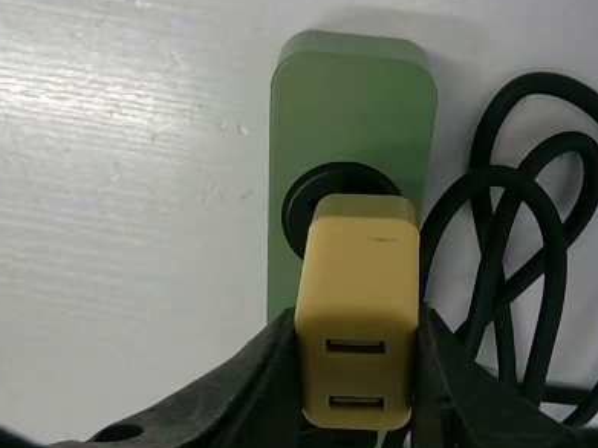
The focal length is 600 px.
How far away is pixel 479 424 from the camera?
7.3cm

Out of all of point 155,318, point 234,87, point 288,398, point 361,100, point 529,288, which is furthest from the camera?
point 155,318

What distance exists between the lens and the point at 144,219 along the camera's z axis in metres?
0.217

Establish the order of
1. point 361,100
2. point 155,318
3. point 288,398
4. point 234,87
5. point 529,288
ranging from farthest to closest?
point 155,318, point 529,288, point 234,87, point 361,100, point 288,398

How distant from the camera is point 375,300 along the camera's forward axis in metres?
0.119

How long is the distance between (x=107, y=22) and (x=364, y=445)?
0.540 feet

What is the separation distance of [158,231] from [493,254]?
11.6 cm

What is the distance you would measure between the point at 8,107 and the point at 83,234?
1.86 inches

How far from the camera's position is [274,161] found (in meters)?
0.173

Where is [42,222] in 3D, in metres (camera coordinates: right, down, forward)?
(-0.088, 0.000, 0.221)

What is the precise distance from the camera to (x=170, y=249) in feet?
0.727

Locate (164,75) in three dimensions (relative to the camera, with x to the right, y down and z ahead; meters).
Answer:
(-0.041, -0.046, 0.193)

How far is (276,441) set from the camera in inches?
3.76

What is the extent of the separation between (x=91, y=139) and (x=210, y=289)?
0.066m

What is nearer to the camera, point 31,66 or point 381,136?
point 381,136

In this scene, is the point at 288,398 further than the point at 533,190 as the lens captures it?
No

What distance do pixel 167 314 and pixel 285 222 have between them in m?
0.079

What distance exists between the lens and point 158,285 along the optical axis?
22.9cm

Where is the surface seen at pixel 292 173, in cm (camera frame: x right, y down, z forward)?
(-0.1, -1.4, 17.4)

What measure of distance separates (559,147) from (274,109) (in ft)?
0.297

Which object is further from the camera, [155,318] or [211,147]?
[155,318]

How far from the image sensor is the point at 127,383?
25.2 cm

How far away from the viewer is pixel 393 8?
177 millimetres
